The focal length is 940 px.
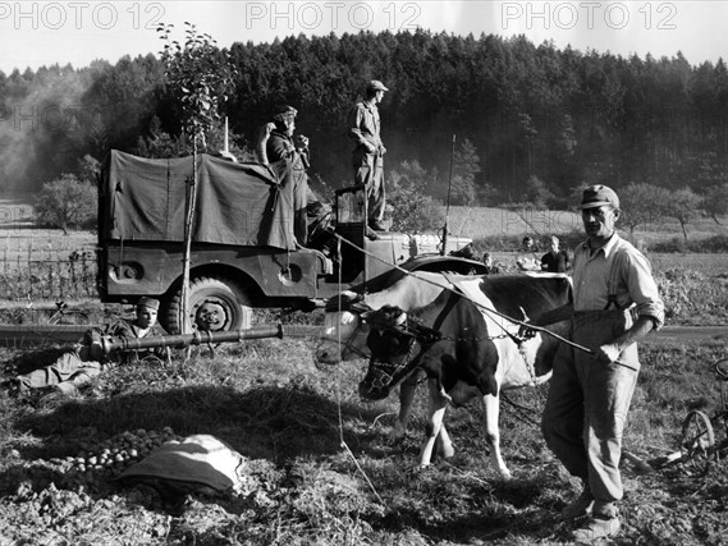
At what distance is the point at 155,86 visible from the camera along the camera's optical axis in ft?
200

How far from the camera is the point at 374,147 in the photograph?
13.9 meters

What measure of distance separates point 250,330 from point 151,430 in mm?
1571

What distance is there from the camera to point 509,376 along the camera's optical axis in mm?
8974

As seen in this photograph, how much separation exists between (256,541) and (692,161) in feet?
214

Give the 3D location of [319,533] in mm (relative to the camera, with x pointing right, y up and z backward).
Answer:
(-307, -1787, -6440)

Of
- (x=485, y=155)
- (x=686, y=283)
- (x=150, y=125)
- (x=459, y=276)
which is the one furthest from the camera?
(x=485, y=155)

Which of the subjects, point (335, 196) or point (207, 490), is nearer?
point (207, 490)

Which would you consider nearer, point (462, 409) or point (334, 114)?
point (462, 409)

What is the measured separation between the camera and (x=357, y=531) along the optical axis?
6501 millimetres

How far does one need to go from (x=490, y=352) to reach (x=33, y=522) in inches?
159

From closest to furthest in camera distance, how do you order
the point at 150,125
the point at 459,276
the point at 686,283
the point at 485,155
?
the point at 459,276 → the point at 686,283 → the point at 150,125 → the point at 485,155

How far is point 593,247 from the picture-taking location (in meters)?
6.62

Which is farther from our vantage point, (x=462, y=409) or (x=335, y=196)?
(x=335, y=196)

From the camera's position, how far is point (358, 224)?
45.2 ft

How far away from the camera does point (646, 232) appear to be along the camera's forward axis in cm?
4596

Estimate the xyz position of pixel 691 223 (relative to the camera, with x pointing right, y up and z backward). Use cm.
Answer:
(1721, 262, -4928)

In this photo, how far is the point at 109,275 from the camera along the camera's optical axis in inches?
483

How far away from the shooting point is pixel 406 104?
6998 centimetres

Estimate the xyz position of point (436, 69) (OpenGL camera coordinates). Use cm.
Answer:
(558, 1557, -7190)

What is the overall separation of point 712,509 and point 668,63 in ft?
234

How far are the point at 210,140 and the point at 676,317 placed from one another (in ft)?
40.5

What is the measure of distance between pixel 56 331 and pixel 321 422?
7914 millimetres
